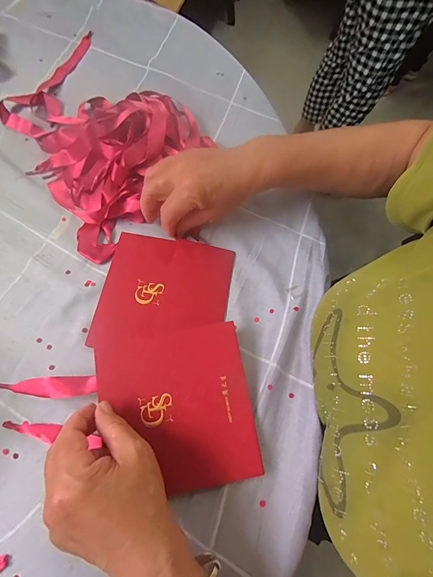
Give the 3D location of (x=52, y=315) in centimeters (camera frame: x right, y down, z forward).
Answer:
(-18.4, 3.0, 33.3)

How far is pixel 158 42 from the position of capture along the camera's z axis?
549mm

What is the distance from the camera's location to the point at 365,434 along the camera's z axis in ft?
0.758

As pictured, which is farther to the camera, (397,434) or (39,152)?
(39,152)

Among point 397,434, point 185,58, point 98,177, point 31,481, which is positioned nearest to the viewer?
point 397,434

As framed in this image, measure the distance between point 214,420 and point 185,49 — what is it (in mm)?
578

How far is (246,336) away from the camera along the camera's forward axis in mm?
322

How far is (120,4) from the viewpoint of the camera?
0.559 meters

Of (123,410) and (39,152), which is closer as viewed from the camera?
(123,410)

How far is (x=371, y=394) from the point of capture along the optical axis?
0.762ft

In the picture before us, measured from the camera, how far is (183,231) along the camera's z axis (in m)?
0.357

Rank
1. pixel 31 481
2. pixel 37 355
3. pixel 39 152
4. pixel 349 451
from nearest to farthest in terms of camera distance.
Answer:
pixel 349 451 < pixel 31 481 < pixel 37 355 < pixel 39 152

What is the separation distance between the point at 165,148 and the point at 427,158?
295 millimetres

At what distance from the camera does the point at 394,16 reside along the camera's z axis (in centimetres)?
78.4

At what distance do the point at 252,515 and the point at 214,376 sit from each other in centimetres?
12.4

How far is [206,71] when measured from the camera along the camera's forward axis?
488 mm

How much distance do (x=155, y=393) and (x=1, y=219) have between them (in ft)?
1.011

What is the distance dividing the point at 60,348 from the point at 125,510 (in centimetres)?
18.3

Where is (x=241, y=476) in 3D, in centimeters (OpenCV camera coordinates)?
(2.2, 16.5, 26.2)

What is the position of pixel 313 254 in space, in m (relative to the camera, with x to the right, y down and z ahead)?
(0.113, -0.040, 0.349)

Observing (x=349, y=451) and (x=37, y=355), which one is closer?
(x=349, y=451)

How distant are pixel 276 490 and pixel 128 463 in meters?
0.141

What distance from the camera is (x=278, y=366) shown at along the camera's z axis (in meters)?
0.296
